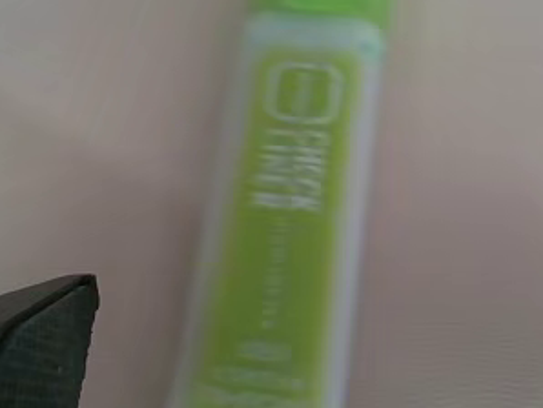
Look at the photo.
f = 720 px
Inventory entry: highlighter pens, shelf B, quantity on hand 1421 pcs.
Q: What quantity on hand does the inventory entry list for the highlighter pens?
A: 1421 pcs
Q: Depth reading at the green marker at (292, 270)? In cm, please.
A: 11.3
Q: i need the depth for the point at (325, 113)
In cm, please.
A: 12.2
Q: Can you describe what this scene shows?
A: A blurry close-up shows a long green item with pale edges and white printing, lying on a plain pinkish-beige surface. A dark, angular piece, probably part of the gripper, pokes in at the lower left.
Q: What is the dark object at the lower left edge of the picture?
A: It is a dark, angular piece that looks like a finger of the gripper.
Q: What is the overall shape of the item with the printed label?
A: It is long and narrow with straight sides, like a stick or tube.
